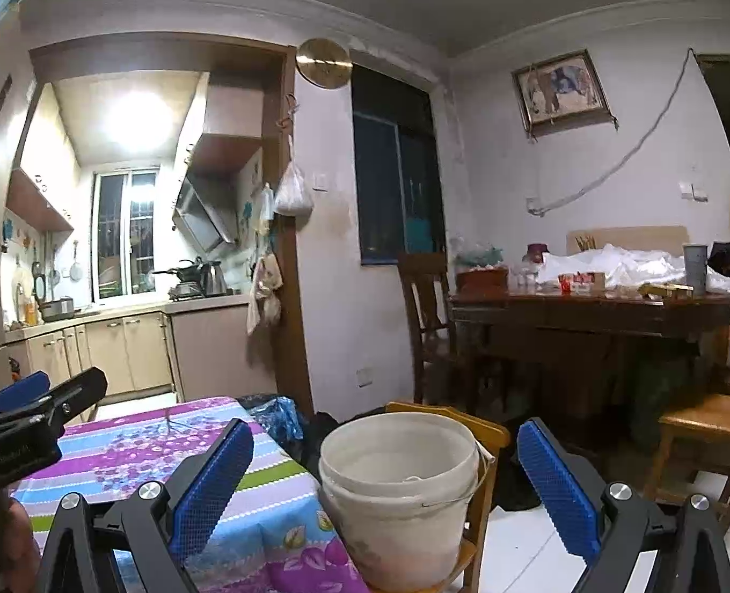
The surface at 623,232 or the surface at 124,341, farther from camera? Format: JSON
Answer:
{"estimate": "surface at 124,341"}
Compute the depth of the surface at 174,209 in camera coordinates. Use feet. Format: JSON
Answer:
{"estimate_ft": 8.8}
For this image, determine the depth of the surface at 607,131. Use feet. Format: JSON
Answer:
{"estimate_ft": 4.4}
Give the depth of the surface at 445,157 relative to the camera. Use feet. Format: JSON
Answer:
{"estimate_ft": 7.2}
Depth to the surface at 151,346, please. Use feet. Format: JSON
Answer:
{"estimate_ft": 8.1}
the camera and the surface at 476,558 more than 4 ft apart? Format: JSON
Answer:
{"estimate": false}
